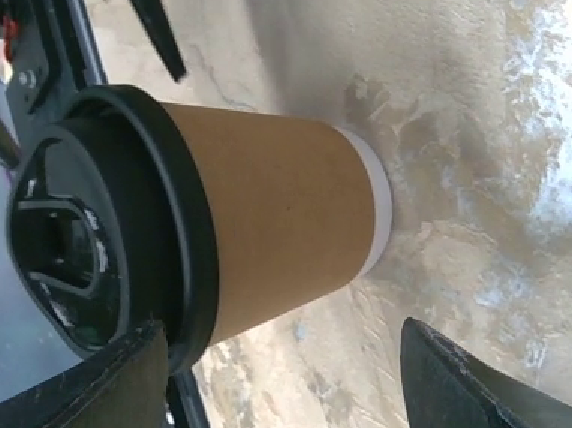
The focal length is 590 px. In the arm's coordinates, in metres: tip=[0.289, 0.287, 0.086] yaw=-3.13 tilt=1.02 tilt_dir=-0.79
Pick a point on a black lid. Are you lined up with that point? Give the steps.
Black lid: at (111, 222)
Spot straight below the gripper: (453, 283)
Offset right in the image ~ -0.028 m
Offset up in the image ~ 0.027 m
Image right, in the arm's axes = (cos(yaw), sin(yaw)) = (cos(-3.13), sin(-3.13)) = (-1.000, -0.012)
Image up, in the arm's axes = (-sin(yaw), cos(yaw)) = (0.012, -1.000)
Move = offset right * image right + offset up * image up = -0.028 * (-1.000, -0.012) + 0.027 * (0.012, -1.000) = (0.028, -0.027) m
Goal = tip + move = (0.289, 0.287) + (0.028, -0.027) = (0.317, 0.260) m
Length of the move = sqrt(0.028**2 + (-0.027)**2) = 0.039 m
Lined up (within 0.02 m)? 0.039 >= 0.02, so no
